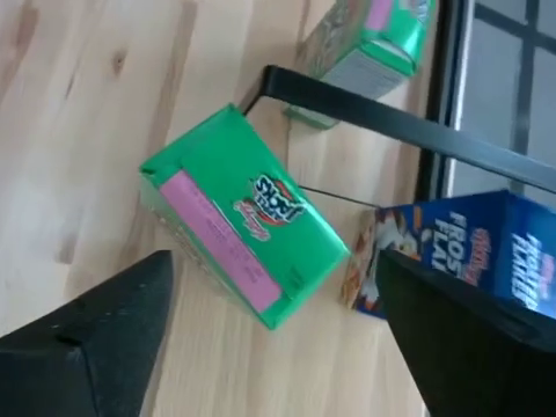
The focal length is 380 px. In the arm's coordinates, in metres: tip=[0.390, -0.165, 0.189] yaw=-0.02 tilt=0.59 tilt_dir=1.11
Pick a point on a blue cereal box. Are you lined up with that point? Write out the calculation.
Blue cereal box: at (490, 238)
Going straight down, the gripper lands at: (259, 271)
Gap right in the image ~ 0.113 m
Gap up in the image ~ 0.015 m
Image right, in the arm's axes = (cos(yaw), sin(yaw)) = (cos(-0.02), sin(-0.02)) = (1.000, -0.020)
Image up, in the arm's axes = (-sin(yaw), cos(yaw)) = (0.020, 1.000)
Move = gap right * image right + gap up * image up = 0.113 * (1.000, -0.020) + 0.015 * (0.020, 1.000) = (0.113, 0.013) m
Target = tip + move = (0.390, -0.165) + (0.113, 0.013) = (0.503, -0.152) m
Length of the move = sqrt(0.113**2 + 0.013**2) = 0.114 m
Lined up (within 0.02 m)? 0.114 >= 0.02, so no
